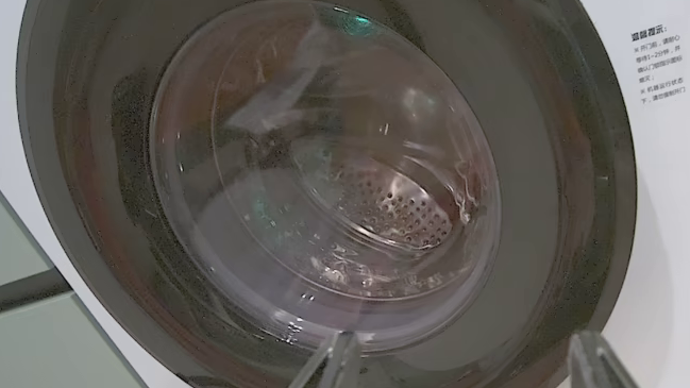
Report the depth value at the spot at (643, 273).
Looks like 39.0cm.
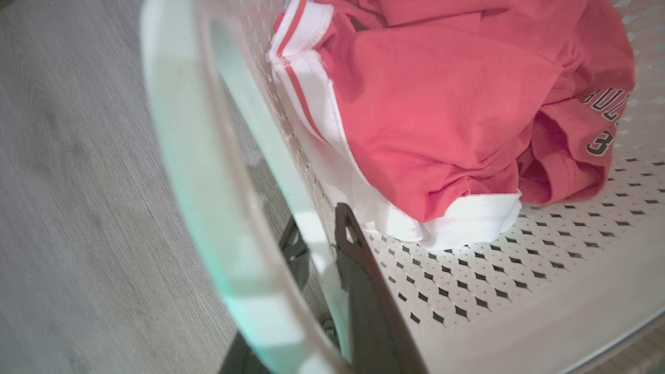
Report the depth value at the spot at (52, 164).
Looks like 40.3cm.
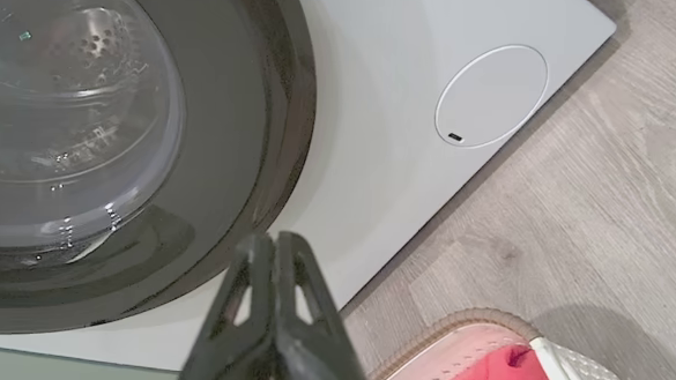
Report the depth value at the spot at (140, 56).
Looks like 42.3cm.
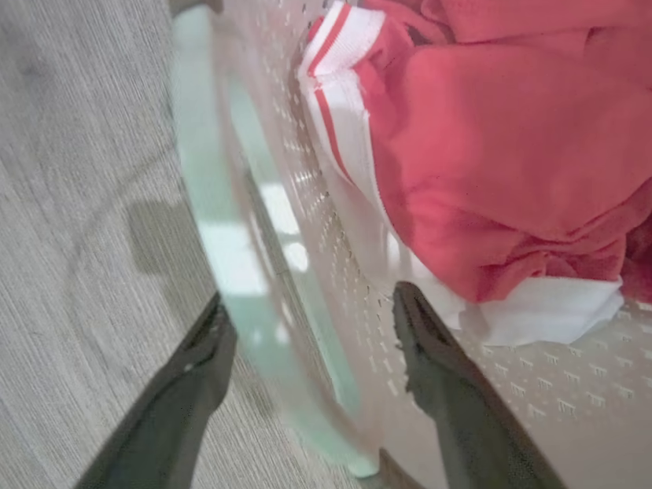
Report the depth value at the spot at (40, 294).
Looks like 26.6cm.
